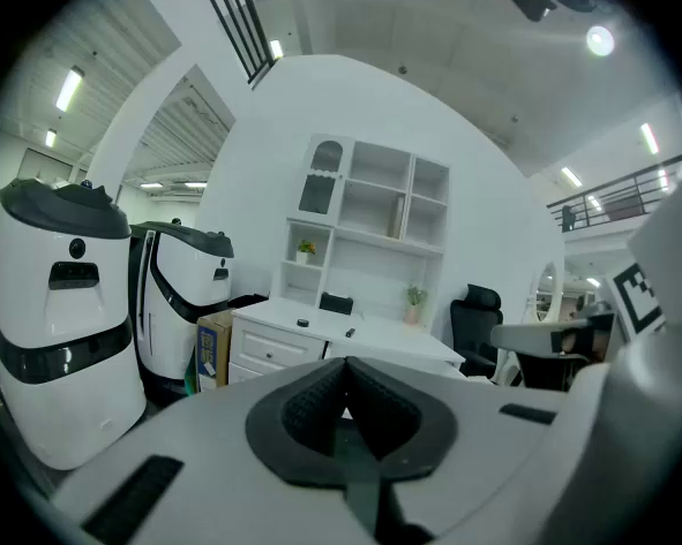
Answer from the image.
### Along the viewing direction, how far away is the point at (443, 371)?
about 60.0 centimetres

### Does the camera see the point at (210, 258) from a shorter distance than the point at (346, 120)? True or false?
true

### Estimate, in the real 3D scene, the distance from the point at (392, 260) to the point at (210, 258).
about 116.2 centimetres

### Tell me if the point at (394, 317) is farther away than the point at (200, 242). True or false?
true

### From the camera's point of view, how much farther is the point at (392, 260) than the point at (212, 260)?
about 37.6 centimetres

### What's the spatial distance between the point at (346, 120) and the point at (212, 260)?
about 155.0 centimetres

